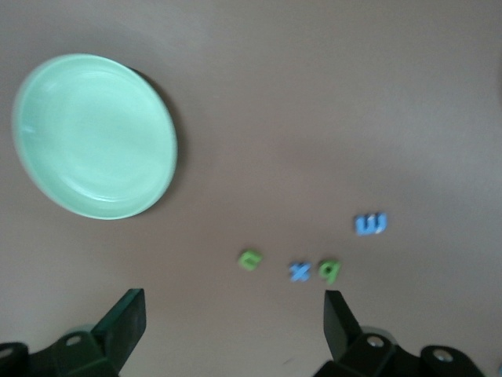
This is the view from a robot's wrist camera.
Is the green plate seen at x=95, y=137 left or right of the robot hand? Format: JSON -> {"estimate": "left"}
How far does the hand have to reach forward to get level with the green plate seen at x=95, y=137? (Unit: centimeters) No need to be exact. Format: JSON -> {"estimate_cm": 23}
